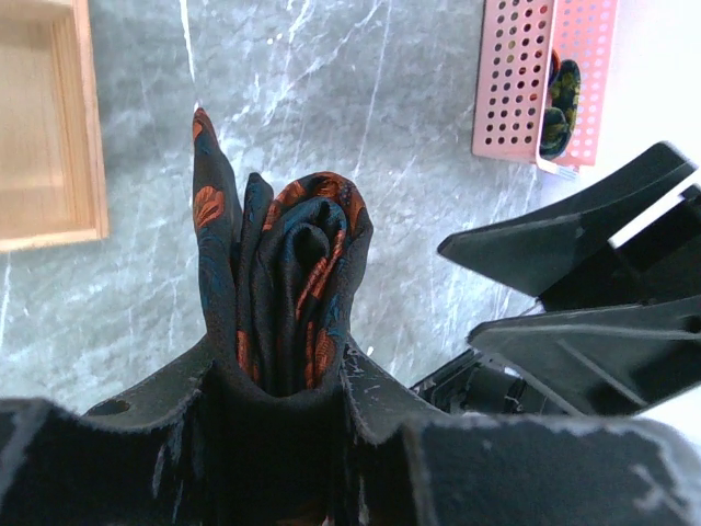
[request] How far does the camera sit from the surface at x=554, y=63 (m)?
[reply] 0.620 meters.
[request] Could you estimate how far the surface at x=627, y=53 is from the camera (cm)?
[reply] 69.3 centimeters.
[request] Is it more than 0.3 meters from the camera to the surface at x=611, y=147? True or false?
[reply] True.
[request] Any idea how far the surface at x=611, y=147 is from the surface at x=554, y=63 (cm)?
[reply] 18.4 centimeters.
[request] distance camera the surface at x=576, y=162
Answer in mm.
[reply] 685 millimeters.
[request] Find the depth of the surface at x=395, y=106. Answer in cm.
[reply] 47.0 centimeters.
